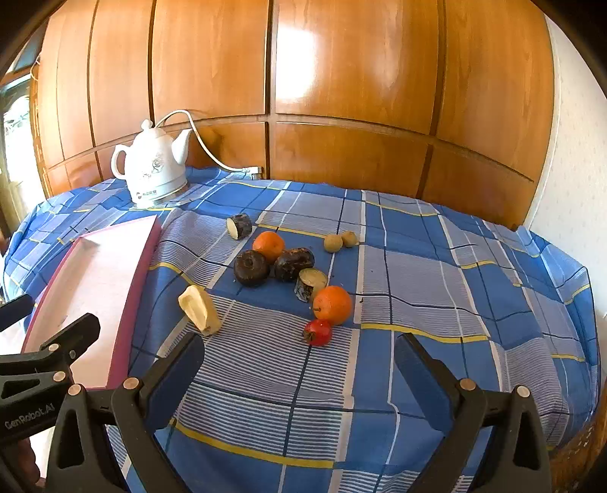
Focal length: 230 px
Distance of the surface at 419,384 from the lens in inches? about 3.0 inches
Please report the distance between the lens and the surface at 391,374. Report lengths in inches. about 7.3 inches
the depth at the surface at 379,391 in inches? about 6.9 inches
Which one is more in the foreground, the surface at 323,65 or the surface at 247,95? the surface at 323,65
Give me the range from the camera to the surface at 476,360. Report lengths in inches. about 7.3 inches
